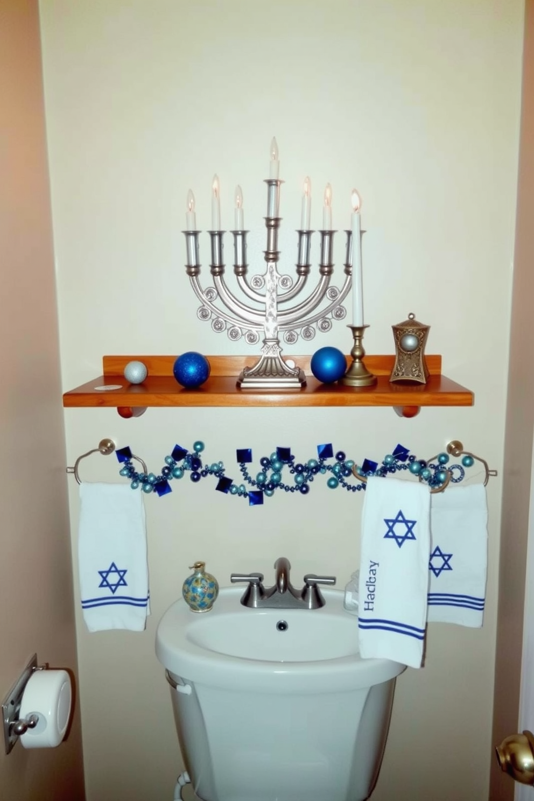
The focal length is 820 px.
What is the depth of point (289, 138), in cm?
146.3
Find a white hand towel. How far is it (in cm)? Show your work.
Location: (393, 571)
Edges: (393, 659), (396, 480)
Size in the image = √((396 - 393)² + (659 - 480)²) = 179 px
Actual size ≈ 30.4 cm
Distance = focal length · actual size / size in the image = 820 · 30.4 / 179 = 139.3 cm
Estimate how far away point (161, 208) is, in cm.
148.5
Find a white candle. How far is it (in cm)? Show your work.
Location: (357, 261)
Edges: (354, 189), (359, 325)
Size in the image = √((359 - 354)² + (325 - 189)²) = 136 px
Actual size ≈ 23.0 cm
Distance = focal length · actual size / size in the image = 820 · 23.0 / 136 = 138.7 cm
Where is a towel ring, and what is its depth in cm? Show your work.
Location: (431, 491)
Edges: (354, 474), (448, 484)
Size in the image = √((448 - 354)² + (484 - 474)²) = 95 px
Actual size ≈ 16.9 cm
Distance = focal length · actual size / size in the image = 820 · 16.9 / 95 = 145.9 cm
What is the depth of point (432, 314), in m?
1.502
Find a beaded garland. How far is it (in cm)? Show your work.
Location: (293, 467)
Edges: (120, 474), (471, 464)
Size in the image = √((471 - 120)² + (474 - 464)²) = 351 px
Actual size ≈ 65.2 cm
Distance = focal length · actual size / size in the image = 820 · 65.2 / 351 = 152.3 cm
